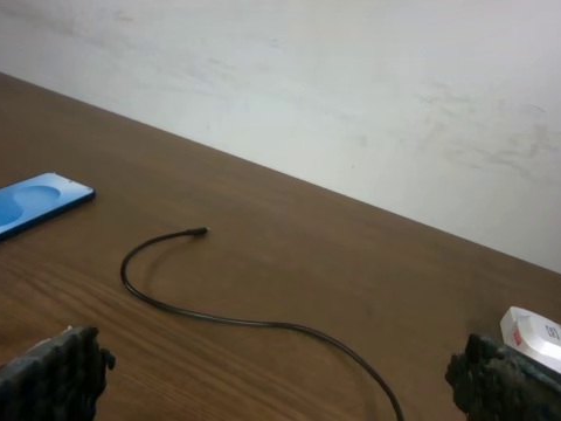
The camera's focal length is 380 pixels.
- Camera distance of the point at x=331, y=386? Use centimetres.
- 30.1 cm
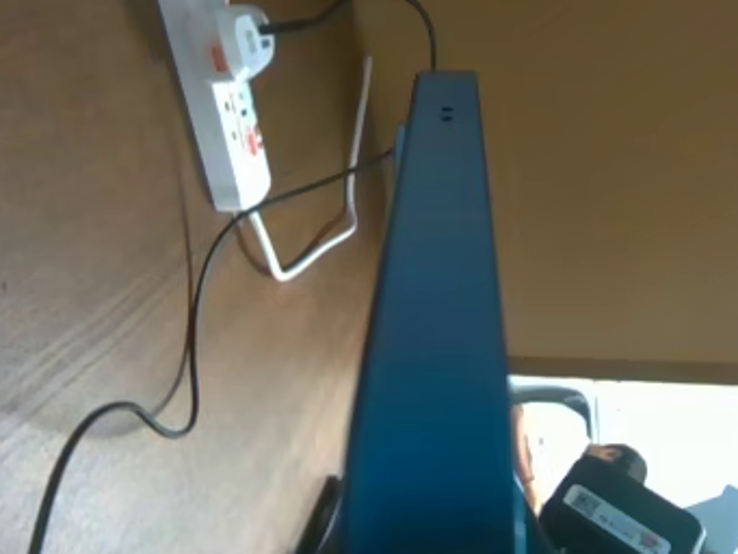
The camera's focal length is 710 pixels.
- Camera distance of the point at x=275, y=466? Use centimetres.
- 65.4 cm
